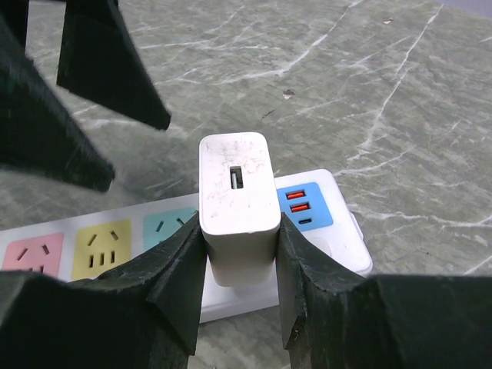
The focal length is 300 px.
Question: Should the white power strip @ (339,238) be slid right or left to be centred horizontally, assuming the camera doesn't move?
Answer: left

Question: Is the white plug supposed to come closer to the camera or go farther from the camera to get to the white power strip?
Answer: farther

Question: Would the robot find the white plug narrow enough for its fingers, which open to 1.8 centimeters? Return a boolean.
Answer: False

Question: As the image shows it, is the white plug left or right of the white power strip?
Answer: left

